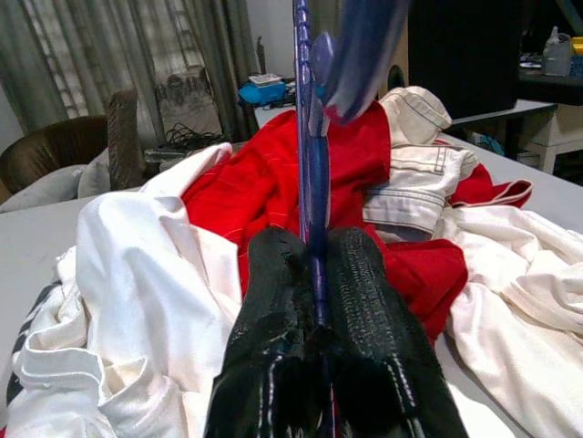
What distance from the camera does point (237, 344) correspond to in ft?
0.204

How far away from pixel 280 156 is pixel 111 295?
0.214 meters

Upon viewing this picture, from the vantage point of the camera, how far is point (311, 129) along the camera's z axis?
93mm

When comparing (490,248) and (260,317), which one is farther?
(490,248)

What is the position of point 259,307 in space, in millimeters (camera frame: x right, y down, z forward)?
(-5, 16, 66)

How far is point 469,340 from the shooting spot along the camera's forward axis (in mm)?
262

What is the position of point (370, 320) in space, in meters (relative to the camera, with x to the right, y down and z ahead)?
(0.014, 0.017, 0.062)

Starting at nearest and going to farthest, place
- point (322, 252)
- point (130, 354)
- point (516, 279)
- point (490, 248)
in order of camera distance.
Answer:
point (322, 252) < point (130, 354) < point (516, 279) < point (490, 248)

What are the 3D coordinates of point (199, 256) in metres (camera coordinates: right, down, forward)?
(-0.070, 0.031, 0.284)

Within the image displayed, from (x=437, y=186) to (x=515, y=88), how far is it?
749mm

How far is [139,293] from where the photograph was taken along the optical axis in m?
0.241

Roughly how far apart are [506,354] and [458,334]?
3.1 cm

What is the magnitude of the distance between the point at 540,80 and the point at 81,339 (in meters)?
1.103

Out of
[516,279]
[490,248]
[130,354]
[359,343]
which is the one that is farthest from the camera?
[490,248]

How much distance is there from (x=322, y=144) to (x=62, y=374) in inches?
10.22

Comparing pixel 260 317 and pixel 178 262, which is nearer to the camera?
pixel 260 317

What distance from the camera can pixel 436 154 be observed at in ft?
1.186

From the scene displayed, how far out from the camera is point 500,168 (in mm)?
581

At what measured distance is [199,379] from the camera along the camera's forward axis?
0.746ft

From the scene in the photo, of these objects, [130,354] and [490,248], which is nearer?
[130,354]

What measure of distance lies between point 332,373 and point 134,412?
0.579 ft

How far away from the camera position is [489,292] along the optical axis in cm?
28.6

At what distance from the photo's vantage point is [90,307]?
0.904 ft
